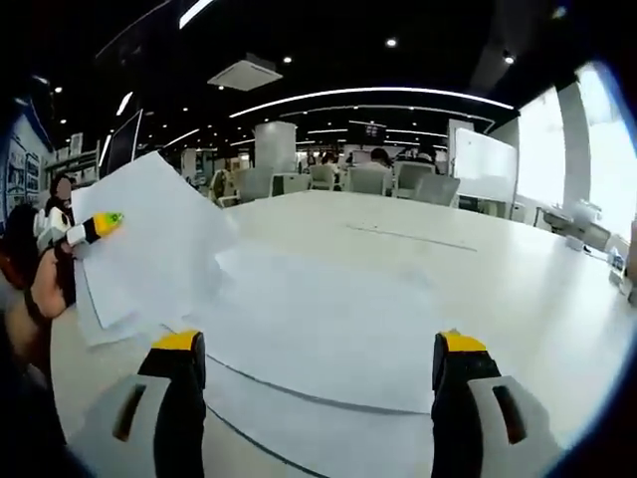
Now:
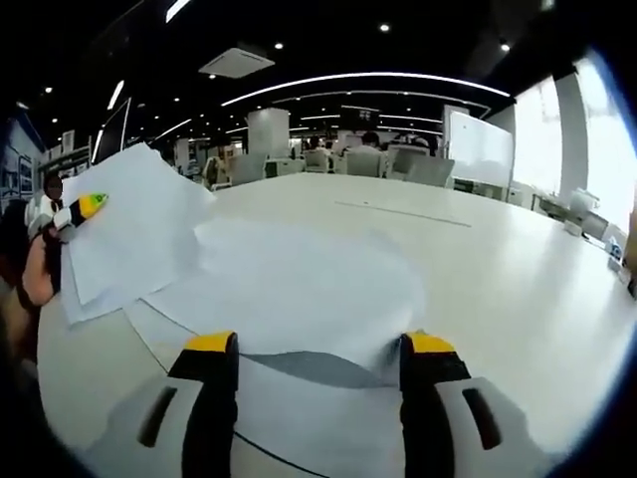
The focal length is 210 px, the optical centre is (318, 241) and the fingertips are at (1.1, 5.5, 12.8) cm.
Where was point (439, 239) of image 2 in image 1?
[447, 265]
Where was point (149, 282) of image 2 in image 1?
[172, 308]
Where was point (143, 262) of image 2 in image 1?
[166, 289]
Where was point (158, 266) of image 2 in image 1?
[180, 292]
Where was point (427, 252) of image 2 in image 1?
[436, 279]
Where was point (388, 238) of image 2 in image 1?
[401, 264]
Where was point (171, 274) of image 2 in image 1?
[193, 301]
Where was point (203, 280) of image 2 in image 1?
[229, 310]
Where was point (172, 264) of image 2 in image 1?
[194, 291]
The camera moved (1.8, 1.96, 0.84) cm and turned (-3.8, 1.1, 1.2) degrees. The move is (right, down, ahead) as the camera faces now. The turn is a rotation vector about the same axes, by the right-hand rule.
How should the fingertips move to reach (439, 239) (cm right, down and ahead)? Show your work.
In image 1: (447, 265)
Lens distortion: too large to triangulate
Estimated depth ~ 27.5 cm
Right of the camera ~ 17.9 cm
Down from the camera ~ -0.3 cm
From the fingertips = (right, down, depth) - fingertips = (17.9, -0.3, 27.5) - (1.1, 5.5, 12.8) = (16.8, -5.8, 14.7) cm
Between the fingers? no
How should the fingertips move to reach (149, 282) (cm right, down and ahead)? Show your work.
In image 1: (172, 308)
Lens distortion: too large to triangulate
Estimated depth ~ 15.2 cm
Right of the camera ~ -16.4 cm
Down from the camera ~ 4.0 cm
From the fingertips = (right, down, depth) - fingertips = (-16.4, 4.0, 15.2) - (1.1, 5.5, 12.8) = (-17.5, -1.5, 2.4) cm
Between the fingers? no
